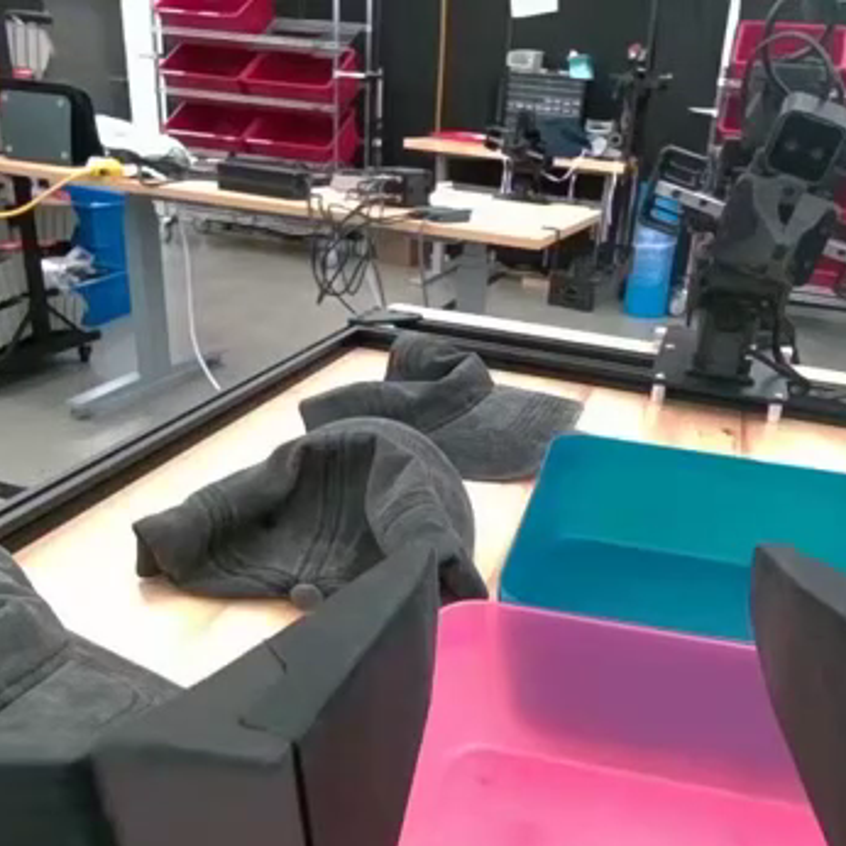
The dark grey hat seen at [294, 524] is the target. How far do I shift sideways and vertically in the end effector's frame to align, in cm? left 14.0 and down 13.4
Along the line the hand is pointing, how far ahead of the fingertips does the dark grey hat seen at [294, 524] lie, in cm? 29.9
